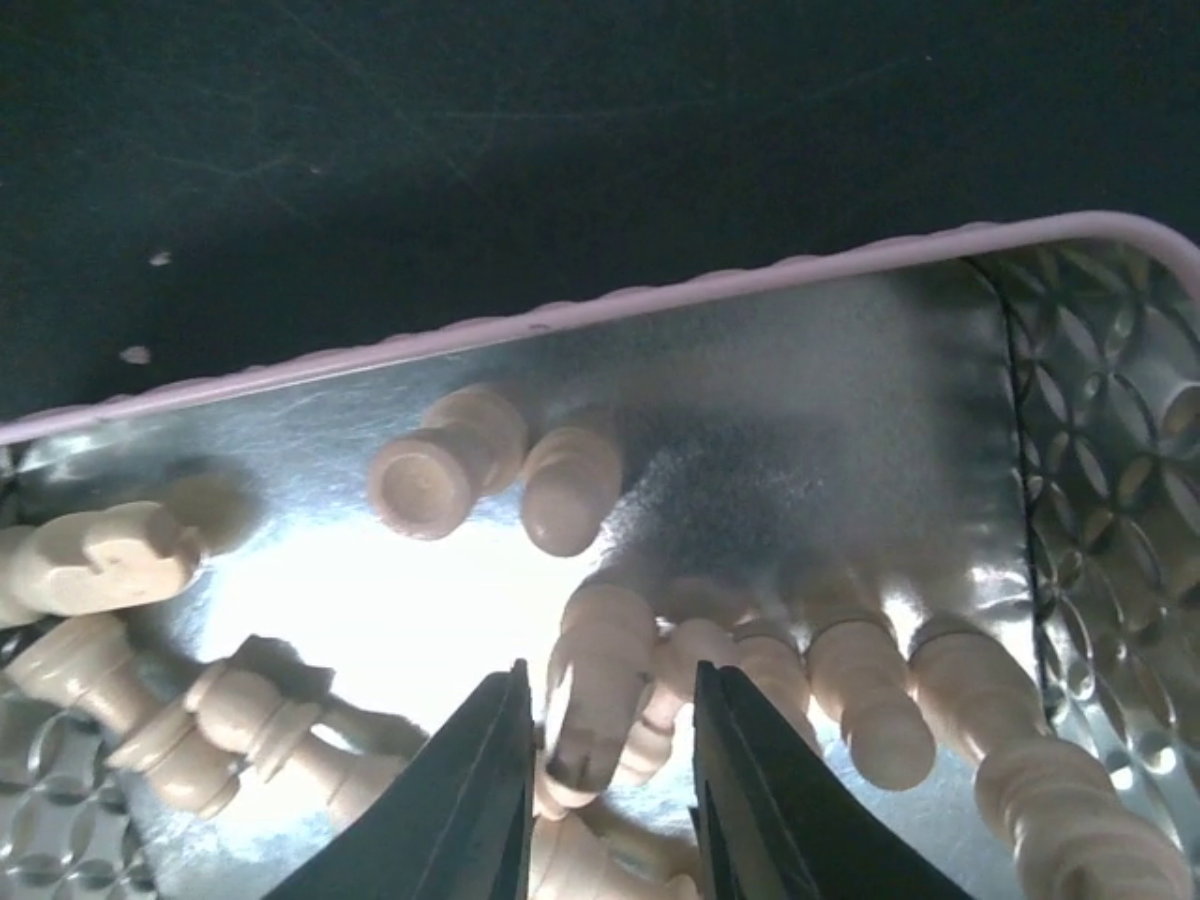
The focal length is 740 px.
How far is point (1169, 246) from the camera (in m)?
0.066
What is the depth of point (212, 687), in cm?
12.3
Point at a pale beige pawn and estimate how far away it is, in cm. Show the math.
Position in the image: (426, 479)
Opposite edges: (420, 427), (477, 497)
Span in the image = sqrt((477 - 420)**2 + (497 - 427)**2) = 90 px
Real span ~ 1.1 cm
Distance from the camera = focal length * real span / span in the image = 740 * 1.1 / 90 = 9.0 cm
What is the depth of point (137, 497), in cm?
13.1
